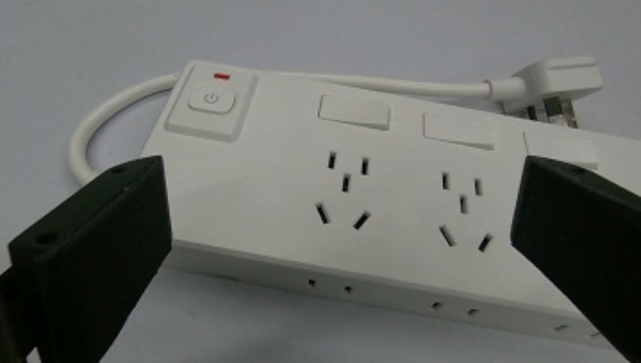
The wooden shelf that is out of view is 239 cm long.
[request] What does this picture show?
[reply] It shows a white power strip with its cable and plug on a pale surface, seen between the two dark fingers of my gripper.
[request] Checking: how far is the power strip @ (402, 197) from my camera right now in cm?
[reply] I'd say 14.5 centimeters.
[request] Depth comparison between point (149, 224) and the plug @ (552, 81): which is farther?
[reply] The plug @ (552, 81), by depth.
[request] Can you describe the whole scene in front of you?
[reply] A white power strip with sockets and switches lies on a plain pale surface, with its white cable looping behind it to a plug at the upper right. My two dark gripper fingers reach in from the left and right edges of the view.
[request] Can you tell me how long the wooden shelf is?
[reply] The wooden shelf is 239 cm long.
